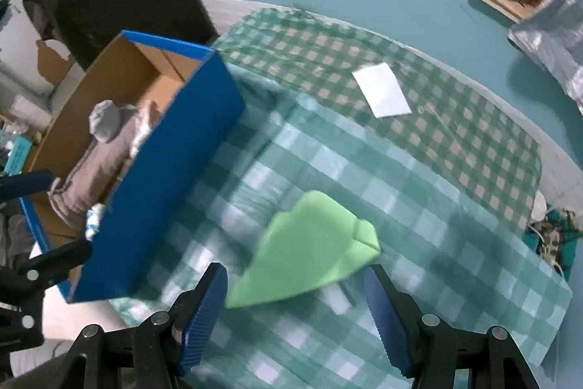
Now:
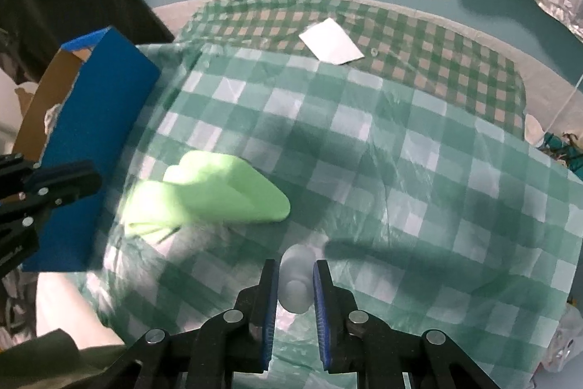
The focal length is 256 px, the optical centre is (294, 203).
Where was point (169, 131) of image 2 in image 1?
[258, 185]
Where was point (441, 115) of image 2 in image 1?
[492, 232]
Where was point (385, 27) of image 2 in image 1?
[434, 87]
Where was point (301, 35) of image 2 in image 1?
[354, 73]
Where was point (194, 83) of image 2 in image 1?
[290, 139]
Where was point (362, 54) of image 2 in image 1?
[409, 110]
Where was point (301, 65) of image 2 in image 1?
[397, 157]
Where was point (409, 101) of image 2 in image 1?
[472, 216]
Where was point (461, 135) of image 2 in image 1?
[499, 249]
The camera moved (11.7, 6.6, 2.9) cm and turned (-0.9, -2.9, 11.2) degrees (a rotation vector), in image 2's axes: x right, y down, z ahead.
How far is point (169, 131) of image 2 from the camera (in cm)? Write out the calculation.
In image 1: (258, 185)
Lens distortion: too large to triangulate
Depth ≈ 26.5 cm
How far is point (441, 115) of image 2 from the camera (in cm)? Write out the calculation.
In image 1: (492, 232)
Lens distortion: too large to triangulate
Depth ≈ 20.5 cm
